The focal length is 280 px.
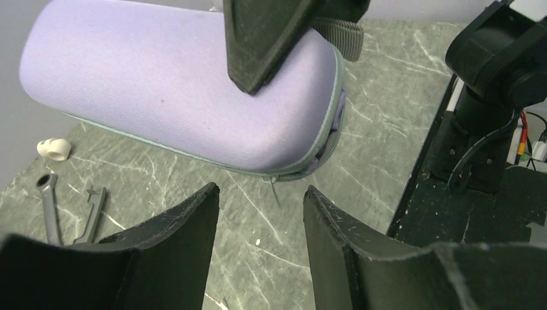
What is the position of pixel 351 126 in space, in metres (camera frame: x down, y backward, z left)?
(-0.047, -0.427, -0.121)

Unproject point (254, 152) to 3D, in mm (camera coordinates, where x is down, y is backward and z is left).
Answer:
(-2, -107, 7)

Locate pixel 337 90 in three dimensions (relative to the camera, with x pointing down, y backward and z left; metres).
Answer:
(-0.026, -0.109, -0.025)

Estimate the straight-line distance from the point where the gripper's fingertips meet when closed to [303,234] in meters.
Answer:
0.217

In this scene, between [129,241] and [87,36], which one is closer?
[129,241]

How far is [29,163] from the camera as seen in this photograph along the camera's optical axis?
1.978 feet

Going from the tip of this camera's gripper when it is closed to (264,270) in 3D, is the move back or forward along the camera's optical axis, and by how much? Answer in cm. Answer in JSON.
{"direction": "forward", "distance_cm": 18.4}

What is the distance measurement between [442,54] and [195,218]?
52.1 centimetres

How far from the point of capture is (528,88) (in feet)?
0.840

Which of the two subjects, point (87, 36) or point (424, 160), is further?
point (424, 160)

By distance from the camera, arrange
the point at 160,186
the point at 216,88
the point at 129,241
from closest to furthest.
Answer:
the point at 129,241 < the point at 216,88 < the point at 160,186

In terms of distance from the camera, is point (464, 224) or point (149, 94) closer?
point (149, 94)

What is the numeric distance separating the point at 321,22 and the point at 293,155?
2.46 inches

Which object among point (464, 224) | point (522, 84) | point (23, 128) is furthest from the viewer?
point (23, 128)

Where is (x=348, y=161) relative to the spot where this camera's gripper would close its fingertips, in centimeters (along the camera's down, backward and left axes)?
(-1.1, -24.3, -11.3)

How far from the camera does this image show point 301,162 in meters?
0.110

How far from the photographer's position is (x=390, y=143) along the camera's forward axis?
15.39 inches

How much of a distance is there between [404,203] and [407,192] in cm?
1.6

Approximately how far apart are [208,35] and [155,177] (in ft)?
1.332

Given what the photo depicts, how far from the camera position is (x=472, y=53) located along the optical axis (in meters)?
0.276

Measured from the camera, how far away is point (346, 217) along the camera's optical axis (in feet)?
0.322

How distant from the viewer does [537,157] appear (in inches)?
12.74

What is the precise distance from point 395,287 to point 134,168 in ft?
1.748

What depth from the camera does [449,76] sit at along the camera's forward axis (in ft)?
1.425

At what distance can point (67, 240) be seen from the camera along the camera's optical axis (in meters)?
0.445

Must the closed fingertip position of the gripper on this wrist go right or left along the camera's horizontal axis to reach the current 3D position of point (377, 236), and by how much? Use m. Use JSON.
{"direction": "right", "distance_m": 0.037}

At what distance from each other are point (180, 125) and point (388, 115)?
14.70 inches
